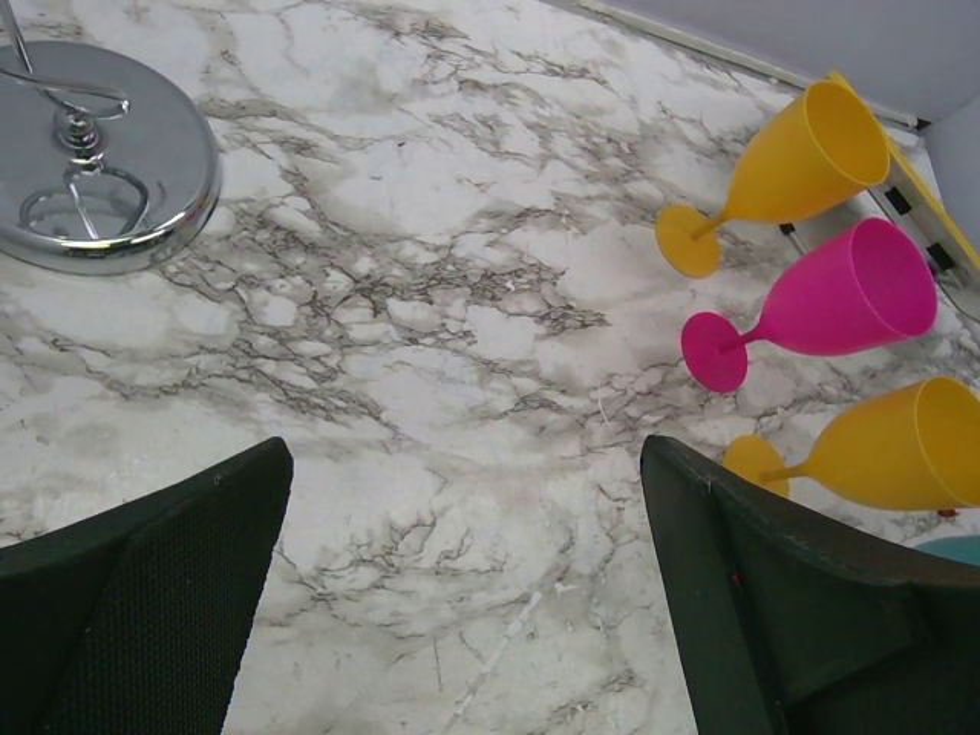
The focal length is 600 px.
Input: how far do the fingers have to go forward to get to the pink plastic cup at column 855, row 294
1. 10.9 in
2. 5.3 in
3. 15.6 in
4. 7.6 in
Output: 4.
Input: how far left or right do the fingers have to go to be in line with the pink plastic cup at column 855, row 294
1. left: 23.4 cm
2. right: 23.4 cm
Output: 2.
